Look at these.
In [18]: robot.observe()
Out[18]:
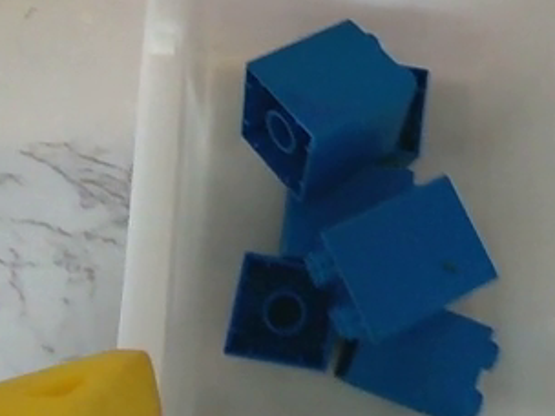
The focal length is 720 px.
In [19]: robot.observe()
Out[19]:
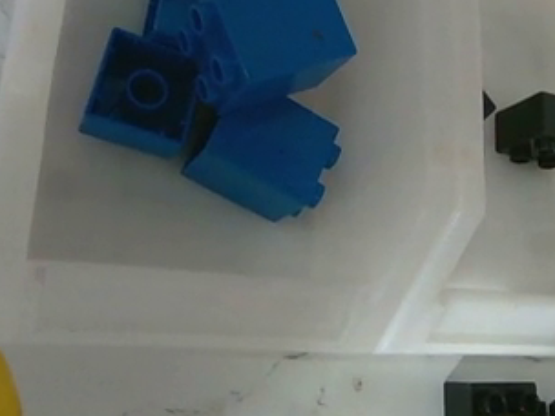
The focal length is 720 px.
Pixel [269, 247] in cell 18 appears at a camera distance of 10 inches.
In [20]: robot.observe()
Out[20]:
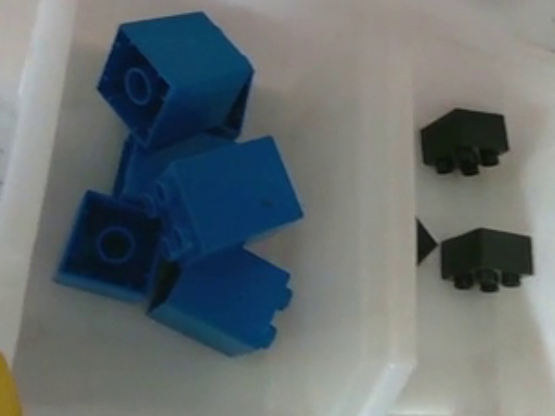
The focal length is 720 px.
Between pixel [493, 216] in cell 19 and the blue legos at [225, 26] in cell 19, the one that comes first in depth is the blue legos at [225, 26] in cell 19.
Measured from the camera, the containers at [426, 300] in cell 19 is 9 inches away.
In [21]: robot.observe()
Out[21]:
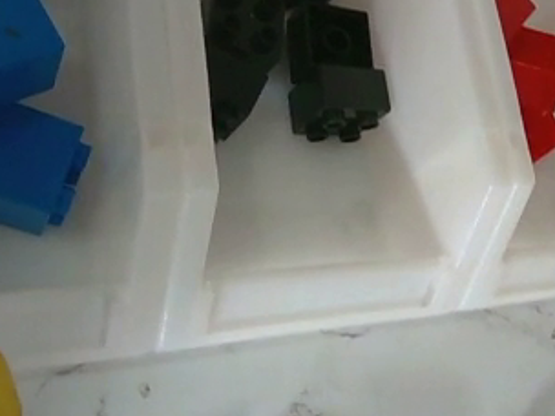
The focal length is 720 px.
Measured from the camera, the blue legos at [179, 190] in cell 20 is 9 inches away.
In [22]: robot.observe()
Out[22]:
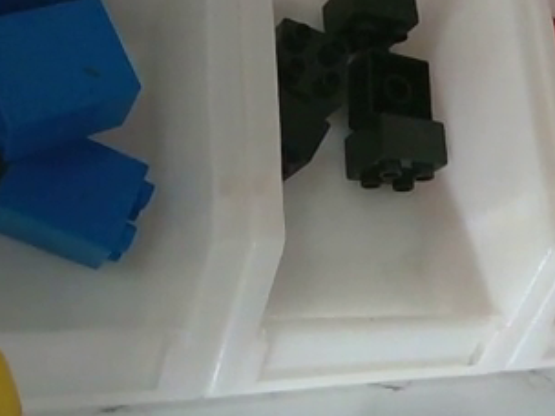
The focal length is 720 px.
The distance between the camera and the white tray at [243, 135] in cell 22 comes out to 8 inches.
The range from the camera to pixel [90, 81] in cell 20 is 12 inches.
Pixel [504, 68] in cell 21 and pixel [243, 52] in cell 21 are 4 inches apart.
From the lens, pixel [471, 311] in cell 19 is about 9 inches away.
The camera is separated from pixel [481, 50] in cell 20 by 12 inches.
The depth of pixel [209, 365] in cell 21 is 11 inches.
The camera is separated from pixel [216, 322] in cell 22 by 9 inches.
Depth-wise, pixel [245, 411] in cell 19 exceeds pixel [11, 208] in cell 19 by 3 inches.
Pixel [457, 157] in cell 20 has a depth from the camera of 13 inches.
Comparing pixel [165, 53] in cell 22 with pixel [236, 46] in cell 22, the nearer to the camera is pixel [236, 46] in cell 22.
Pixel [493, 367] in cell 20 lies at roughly 13 inches from the camera.
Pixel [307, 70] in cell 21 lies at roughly 12 inches from the camera.
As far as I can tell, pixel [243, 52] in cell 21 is 11 inches from the camera.
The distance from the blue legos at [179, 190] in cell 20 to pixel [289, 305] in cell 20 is 3 inches.
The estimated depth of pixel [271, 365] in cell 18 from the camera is 10 inches.
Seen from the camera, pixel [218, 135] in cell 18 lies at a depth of 10 inches.
